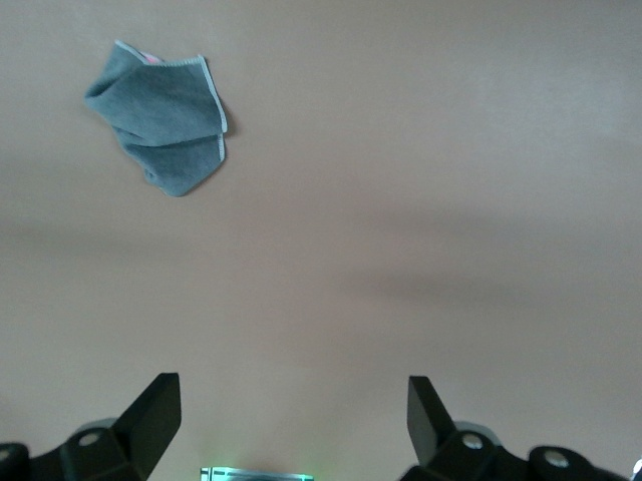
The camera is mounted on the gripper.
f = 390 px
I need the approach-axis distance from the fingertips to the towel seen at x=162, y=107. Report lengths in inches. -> 12.4 inches
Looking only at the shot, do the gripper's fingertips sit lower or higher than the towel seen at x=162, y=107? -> Lower
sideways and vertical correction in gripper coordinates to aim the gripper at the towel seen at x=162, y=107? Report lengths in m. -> Left: 0.176 meters and up: 0.183 meters
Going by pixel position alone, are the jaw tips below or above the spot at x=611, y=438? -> Above
